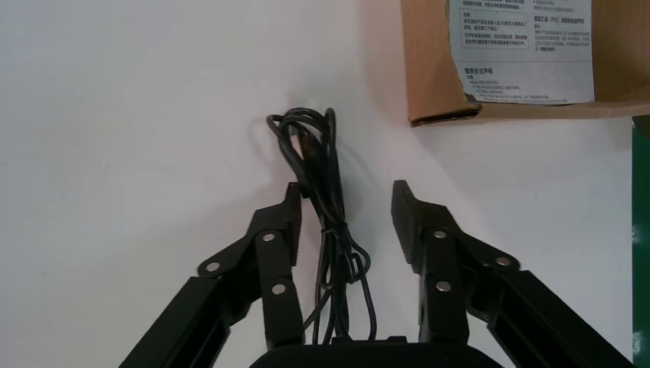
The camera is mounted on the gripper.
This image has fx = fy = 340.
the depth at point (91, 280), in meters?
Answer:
0.153 meters
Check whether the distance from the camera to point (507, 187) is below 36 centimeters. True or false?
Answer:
true
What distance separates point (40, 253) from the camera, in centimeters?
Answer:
14.5 centimeters
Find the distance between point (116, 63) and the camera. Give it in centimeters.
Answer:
15.2 centimeters
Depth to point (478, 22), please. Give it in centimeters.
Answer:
21.6 centimeters
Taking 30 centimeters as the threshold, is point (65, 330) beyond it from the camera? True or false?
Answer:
false
